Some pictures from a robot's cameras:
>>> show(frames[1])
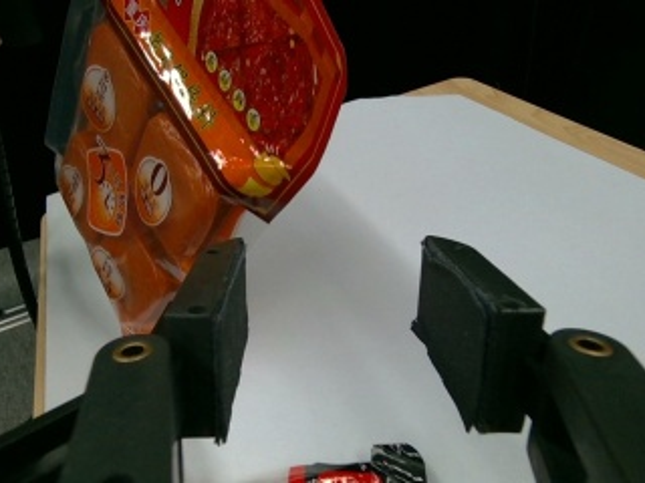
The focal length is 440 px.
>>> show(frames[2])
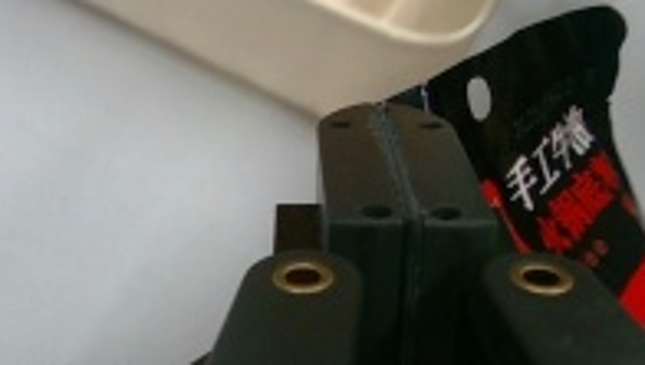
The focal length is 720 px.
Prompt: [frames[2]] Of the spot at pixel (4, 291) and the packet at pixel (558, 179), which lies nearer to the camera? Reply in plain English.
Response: The nearer one is the packet at pixel (558, 179).

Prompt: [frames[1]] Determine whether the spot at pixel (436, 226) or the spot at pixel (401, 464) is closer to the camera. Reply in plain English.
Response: The spot at pixel (401, 464) sits closer.

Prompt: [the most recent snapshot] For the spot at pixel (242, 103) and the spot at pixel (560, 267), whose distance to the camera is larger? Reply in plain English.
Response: The spot at pixel (242, 103) is the more distant one.

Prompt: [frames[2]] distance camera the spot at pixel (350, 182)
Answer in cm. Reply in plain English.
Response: Somewhere near 9.7 cm.

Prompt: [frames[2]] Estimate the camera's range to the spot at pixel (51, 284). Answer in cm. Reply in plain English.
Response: Approximately 18.6 cm.

